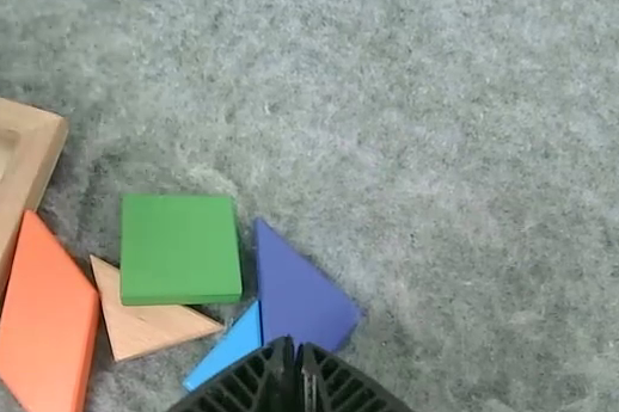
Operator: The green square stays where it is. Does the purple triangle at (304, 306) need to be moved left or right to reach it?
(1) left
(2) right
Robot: (1) left
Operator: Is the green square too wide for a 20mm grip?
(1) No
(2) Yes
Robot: (2) Yes
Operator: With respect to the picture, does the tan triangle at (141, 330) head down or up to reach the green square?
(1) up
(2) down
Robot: (1) up
